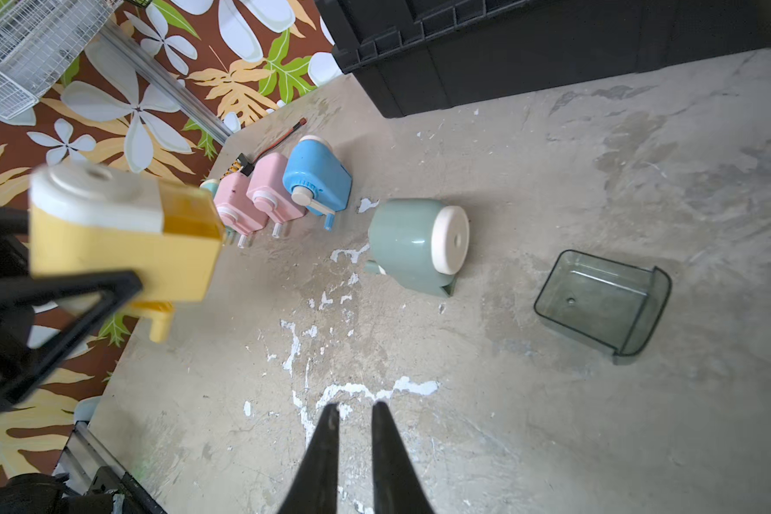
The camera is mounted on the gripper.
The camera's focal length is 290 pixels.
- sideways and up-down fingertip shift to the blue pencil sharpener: left 1.8 inches, up 0.2 inches
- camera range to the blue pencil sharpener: 14.1 inches
